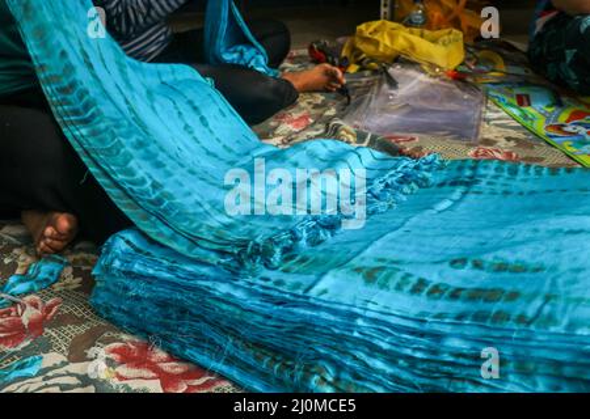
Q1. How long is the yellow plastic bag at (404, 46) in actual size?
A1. approx. 1.2 ft

